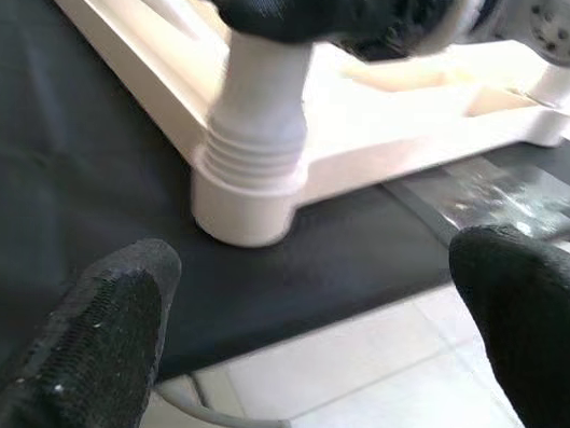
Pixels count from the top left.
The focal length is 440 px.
### Find which of pixel (x=217, y=350) and pixel (x=569, y=178) lies farther from the camera.
1) pixel (x=217, y=350) 2) pixel (x=569, y=178)
2) pixel (x=569, y=178)

### how far away is pixel (x=210, y=177) from the camera in this shot
1) 333 millimetres 2) 221 millimetres
2) 221 millimetres

### For this image, determine the depth of pixel (x=224, y=297).
1) 216 millimetres 2) 360 millimetres
1) 216 millimetres

### How far does the camera sit from pixel (x=68, y=127)?
1) 298 millimetres 2) 113 millimetres 3) 184 millimetres 4) 483 millimetres
1) 298 millimetres

### Where along the depth axis is pixel (x=77, y=132), counting from the camera?
1) 169 millimetres 2) 295 millimetres 3) 96 millimetres
2) 295 millimetres

### how far between pixel (x=77, y=132) and pixel (x=73, y=153)
26 millimetres.

### How far away does pixel (x=73, y=153) sit from the point where this was shot?
1) 543 millimetres 2) 142 millimetres 3) 1062 millimetres 4) 278 millimetres
4) 278 millimetres

